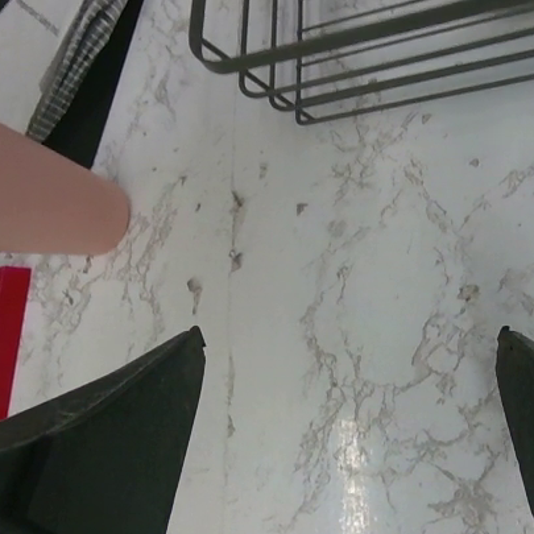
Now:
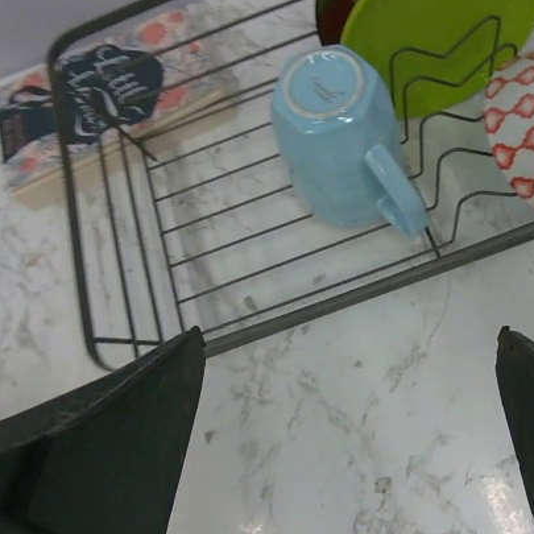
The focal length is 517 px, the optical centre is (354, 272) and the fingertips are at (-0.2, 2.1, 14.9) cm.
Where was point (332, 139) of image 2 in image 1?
out of view
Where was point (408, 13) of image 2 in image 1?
out of view
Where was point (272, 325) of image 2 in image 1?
[389, 107]
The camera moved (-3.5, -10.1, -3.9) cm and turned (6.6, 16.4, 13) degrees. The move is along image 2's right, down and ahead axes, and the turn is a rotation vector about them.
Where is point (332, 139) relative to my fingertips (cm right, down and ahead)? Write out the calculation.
Match in image 1: out of view, so can't triangulate
Estimated depth ≈ 28.7 cm
Right of the camera = (x - centre x) × depth / focal length = (332 - 354) × 28.7 / 517 = -1.2 cm
Down from the camera = (y - centre y) × depth / focal length = (139 - 272) × 28.7 / 517 = -7.4 cm
From the fingertips = (right, down, depth) - fingertips = (-1.2, -7.4, 28.7) - (-0.2, 2.1, 14.9) = (-1.0, -9.5, 13.8) cm
Between the fingers? no
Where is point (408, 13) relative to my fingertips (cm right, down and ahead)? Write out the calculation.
Match in image 1: out of view, so can't triangulate
Estimated depth ≈ 32.7 cm
Right of the camera = (x - centre x) × depth / focal length = (408 - 354) × 32.7 / 517 = 3.4 cm
Down from the camera = (y - centre y) × depth / focal length = (13 - 272) × 32.7 / 517 = -16.4 cm
From the fingertips = (right, down, depth) - fingertips = (3.4, -16.4, 32.7) - (-0.2, 2.1, 14.9) = (3.6, -18.5, 17.8) cm
Between the fingers? no
